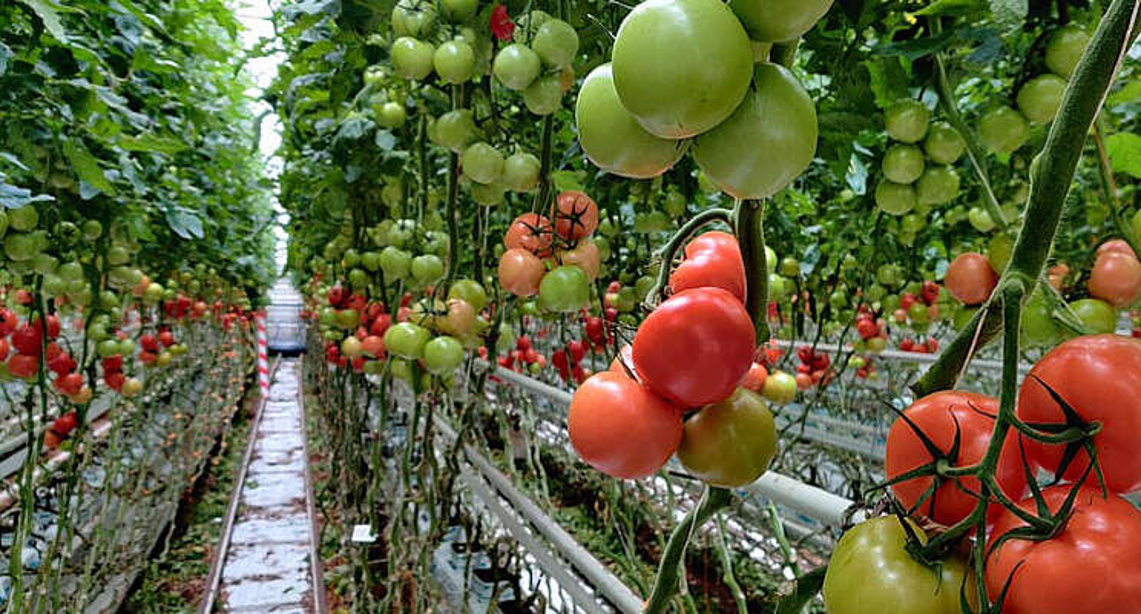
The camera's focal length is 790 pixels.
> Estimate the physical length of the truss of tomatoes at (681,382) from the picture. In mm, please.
It measures roughly 161 mm.
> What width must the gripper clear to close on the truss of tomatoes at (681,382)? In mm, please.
Somewhere near 107 mm.
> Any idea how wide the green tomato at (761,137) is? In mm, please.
68 mm wide.
